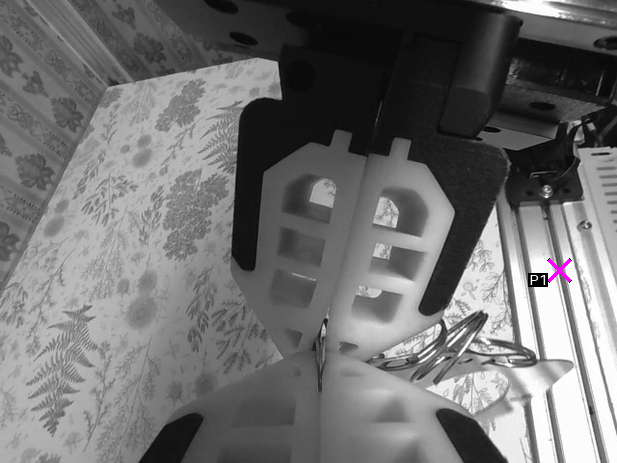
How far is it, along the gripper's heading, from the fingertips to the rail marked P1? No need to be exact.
Around 25 centimeters forward.

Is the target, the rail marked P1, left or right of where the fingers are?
It's right for the rail marked P1.

